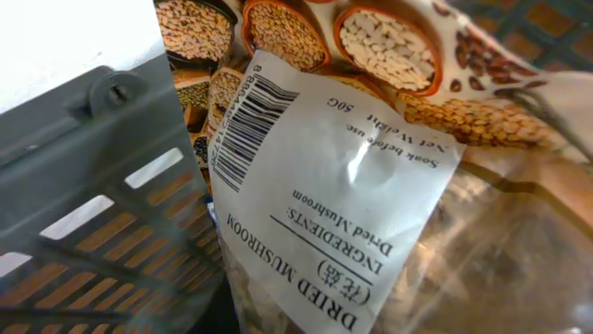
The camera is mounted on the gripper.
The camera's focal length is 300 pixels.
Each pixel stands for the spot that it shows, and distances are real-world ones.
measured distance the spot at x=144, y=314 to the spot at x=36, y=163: 0.195 metres
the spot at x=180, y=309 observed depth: 0.292 metres
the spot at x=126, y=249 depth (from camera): 0.171 metres
